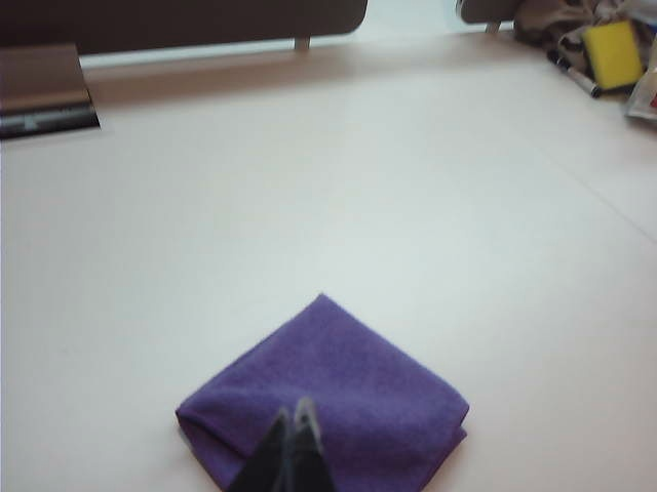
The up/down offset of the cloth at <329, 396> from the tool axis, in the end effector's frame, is 16 centimetres down.
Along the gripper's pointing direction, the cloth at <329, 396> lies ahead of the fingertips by 17 centimetres.
